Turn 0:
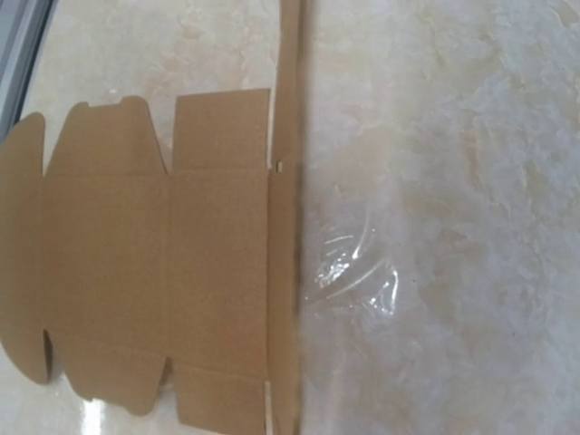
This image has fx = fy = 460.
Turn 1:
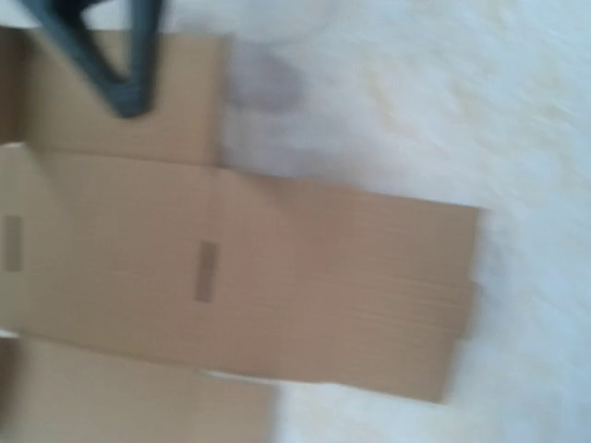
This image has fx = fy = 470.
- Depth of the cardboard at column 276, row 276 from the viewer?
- That's 21.9 centimeters.
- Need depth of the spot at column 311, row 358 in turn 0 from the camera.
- The camera is 30.7 centimeters from the spot at column 311, row 358 in turn 0.
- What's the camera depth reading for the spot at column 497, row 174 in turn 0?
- The spot at column 497, row 174 in turn 0 sits about 35.0 centimeters away.
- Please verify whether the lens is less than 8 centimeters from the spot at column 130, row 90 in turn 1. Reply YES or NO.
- NO
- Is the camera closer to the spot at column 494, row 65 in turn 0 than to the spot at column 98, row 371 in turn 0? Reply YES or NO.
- NO
